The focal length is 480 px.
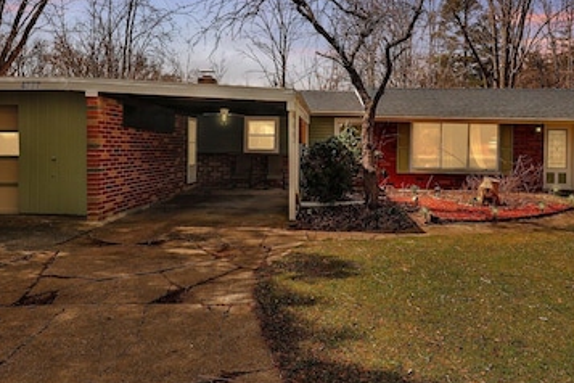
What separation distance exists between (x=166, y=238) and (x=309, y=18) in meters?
5.46

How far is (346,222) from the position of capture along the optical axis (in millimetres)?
9823

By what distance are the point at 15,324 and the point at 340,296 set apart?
3.21 meters

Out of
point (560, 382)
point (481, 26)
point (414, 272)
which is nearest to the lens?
point (560, 382)

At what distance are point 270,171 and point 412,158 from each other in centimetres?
517

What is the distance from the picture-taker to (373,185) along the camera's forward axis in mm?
10454

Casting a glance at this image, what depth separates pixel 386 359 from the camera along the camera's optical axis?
12.7 ft

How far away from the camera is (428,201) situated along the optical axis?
12630 mm

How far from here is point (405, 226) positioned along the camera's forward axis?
9716 millimetres

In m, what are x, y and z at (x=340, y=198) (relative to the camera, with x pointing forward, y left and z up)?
(11.57, -1.30, -0.14)

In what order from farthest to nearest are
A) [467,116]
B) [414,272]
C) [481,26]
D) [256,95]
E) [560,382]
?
[481,26] > [467,116] > [256,95] > [414,272] > [560,382]

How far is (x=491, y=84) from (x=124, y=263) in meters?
26.3

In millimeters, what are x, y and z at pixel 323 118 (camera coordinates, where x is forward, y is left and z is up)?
(15865, -1265, 2507)

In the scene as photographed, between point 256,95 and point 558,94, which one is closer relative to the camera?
point 256,95

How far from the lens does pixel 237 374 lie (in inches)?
144

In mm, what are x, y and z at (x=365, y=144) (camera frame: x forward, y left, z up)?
(10438, -1760, 1078)

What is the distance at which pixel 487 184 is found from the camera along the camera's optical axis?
12162 mm

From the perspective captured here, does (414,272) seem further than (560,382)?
Yes

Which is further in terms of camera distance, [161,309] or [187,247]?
[187,247]

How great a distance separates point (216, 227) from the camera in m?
9.61

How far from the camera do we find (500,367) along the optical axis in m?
3.73

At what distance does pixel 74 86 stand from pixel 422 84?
966 inches

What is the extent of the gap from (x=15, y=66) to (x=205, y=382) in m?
25.1
